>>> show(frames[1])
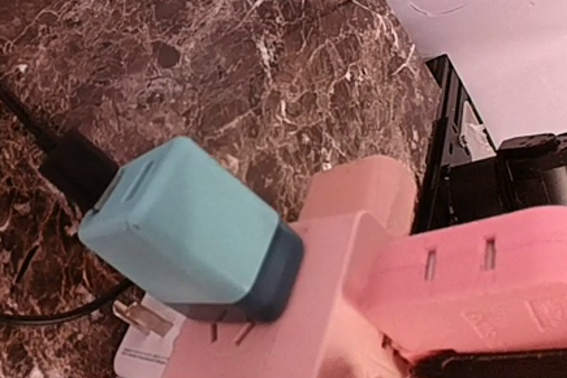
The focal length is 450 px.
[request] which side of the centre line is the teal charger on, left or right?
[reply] Left
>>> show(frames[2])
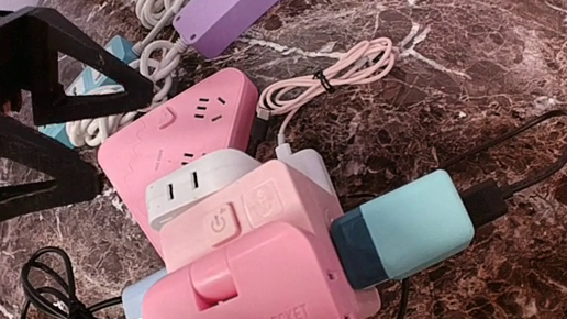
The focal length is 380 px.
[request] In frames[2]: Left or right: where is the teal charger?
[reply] Right
